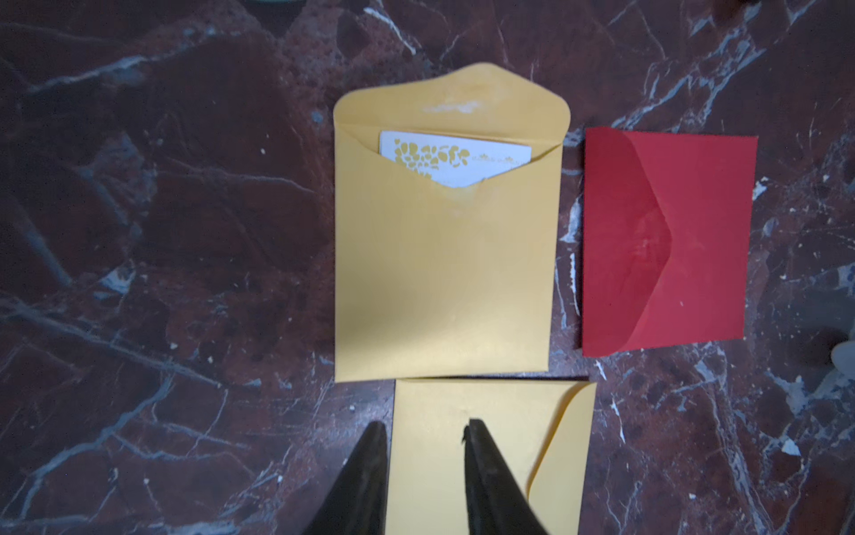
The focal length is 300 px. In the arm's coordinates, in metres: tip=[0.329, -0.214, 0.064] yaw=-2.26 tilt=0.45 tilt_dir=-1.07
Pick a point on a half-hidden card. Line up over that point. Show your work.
Half-hidden card: at (455, 159)
Going straight down, the gripper lands at: (406, 370)
Error right in the image: about 0.023 m
Error up in the image: about 0.094 m
Image right, in the arm's axes = (cos(yaw), sin(yaw)) = (cos(-2.26), sin(-2.26)) = (-0.636, -0.772)
Image up, in the arm's axes = (-sin(yaw), cos(yaw)) = (0.772, -0.636)
Move = error right * image right + error up * image up = 0.023 * (-0.636, -0.772) + 0.094 * (0.772, -0.636) = (0.058, -0.078) m
Target = tip + move = (0.329, -0.214) + (0.058, -0.078) = (0.387, -0.292) m
Length of the move = sqrt(0.058^2 + (-0.078)^2) = 0.097 m
Lined up already (within 0.02 m)? 0.097 >= 0.02, so no
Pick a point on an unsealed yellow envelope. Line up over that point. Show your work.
Unsealed yellow envelope: at (445, 260)
Going straight down, the gripper lands at: (406, 370)
Error right in the image: about 0.019 m
Error up in the image: about 0.051 m
Image right, in the arm's axes = (cos(yaw), sin(yaw)) = (cos(-2.26), sin(-2.26)) = (-0.636, -0.772)
Image up, in the arm's axes = (-sin(yaw), cos(yaw)) = (0.772, -0.636)
Move = error right * image right + error up * image up = 0.019 * (-0.636, -0.772) + 0.051 * (0.772, -0.636) = (0.027, -0.047) m
Target = tip + move = (0.329, -0.214) + (0.027, -0.047) = (0.356, -0.261) m
Length of the move = sqrt(0.027^2 + (-0.047)^2) = 0.054 m
Lined up already (within 0.02 m)? 0.054 >= 0.02, so no
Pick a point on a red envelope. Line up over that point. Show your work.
Red envelope: at (666, 241)
Going straight down, the gripper lands at: (406, 370)
Error right in the image: about 0.144 m
Error up in the image: about 0.059 m
Image right, in the arm's axes = (cos(yaw), sin(yaw)) = (cos(-2.26), sin(-2.26)) = (-0.636, -0.772)
Image up, in the arm's axes = (-sin(yaw), cos(yaw)) = (0.772, -0.636)
Move = error right * image right + error up * image up = 0.144 * (-0.636, -0.772) + 0.059 * (0.772, -0.636) = (-0.046, -0.149) m
Target = tip + move = (0.329, -0.214) + (-0.046, -0.149) = (0.283, -0.363) m
Length of the move = sqrt((-0.046)^2 + (-0.149)^2) = 0.156 m
Lined up already (within 0.02 m)? 0.156 >= 0.02, so no
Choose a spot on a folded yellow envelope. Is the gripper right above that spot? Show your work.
Folded yellow envelope: at (527, 423)
Going straight down, the gripper lands at: (406, 370)
Error right in the image: about 0.066 m
Error up in the image: about -0.033 m
Image right, in the arm's axes = (cos(yaw), sin(yaw)) = (cos(-2.26), sin(-2.26)) = (-0.636, -0.772)
Image up, in the arm's axes = (-sin(yaw), cos(yaw)) = (0.772, -0.636)
Move = error right * image right + error up * image up = 0.066 * (-0.636, -0.772) + (-0.033) * (0.772, -0.636) = (-0.067, -0.030) m
Target = tip + move = (0.329, -0.214) + (-0.067, -0.030) = (0.262, -0.244) m
Length of the move = sqrt((-0.067)^2 + (-0.030)^2) = 0.073 m
Lined up (within 0.02 m)? 0.073 >= 0.02, so no
